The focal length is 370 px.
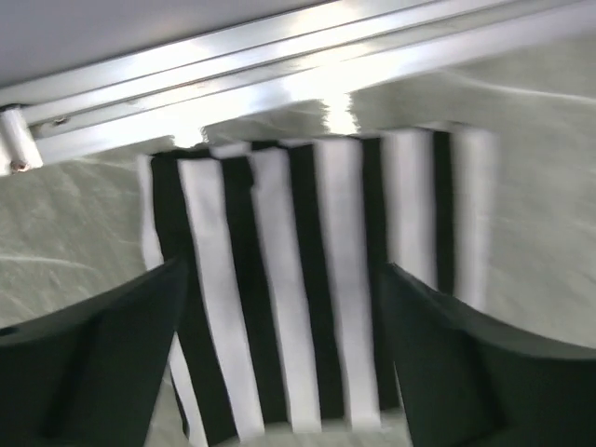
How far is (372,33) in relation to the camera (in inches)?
7.89

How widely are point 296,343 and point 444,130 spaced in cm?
16.5

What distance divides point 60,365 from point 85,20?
0.194 metres

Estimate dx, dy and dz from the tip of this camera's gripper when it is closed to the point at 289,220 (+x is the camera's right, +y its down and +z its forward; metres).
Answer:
(0.001, -0.021, 0.074)

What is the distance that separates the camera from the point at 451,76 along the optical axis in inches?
7.95

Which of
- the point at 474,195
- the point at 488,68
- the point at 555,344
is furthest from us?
the point at 474,195

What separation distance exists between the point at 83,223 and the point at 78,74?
8.7 centimetres

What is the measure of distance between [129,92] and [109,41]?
0.028 m

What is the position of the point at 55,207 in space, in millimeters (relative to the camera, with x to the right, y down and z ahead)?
(-147, -11, 220)

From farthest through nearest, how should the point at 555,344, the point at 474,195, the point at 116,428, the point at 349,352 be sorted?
the point at 349,352
the point at 474,195
the point at 116,428
the point at 555,344

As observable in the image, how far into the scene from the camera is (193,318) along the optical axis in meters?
0.231

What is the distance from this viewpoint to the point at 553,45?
0.198 metres

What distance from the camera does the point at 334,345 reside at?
0.249 metres

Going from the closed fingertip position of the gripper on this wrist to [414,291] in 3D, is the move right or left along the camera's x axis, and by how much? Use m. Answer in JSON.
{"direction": "right", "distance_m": 0.041}

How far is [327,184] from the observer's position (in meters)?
0.218

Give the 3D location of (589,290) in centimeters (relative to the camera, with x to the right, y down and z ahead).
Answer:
(19.5, 4.3, 24.0)

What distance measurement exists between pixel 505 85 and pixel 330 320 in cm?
17.6

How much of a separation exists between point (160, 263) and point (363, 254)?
127 millimetres

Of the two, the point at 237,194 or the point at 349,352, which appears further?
the point at 349,352

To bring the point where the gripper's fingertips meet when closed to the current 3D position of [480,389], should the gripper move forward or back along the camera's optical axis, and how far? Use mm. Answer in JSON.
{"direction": "back", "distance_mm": 81}

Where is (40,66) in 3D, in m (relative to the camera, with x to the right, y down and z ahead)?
(-0.145, -0.090, 0.204)

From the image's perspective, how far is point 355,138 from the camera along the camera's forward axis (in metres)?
0.211

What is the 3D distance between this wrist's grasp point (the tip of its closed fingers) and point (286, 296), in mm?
94

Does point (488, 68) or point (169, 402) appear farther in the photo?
point (169, 402)

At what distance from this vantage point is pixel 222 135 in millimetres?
210

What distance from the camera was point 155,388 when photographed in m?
0.118

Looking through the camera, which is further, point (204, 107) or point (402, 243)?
point (402, 243)
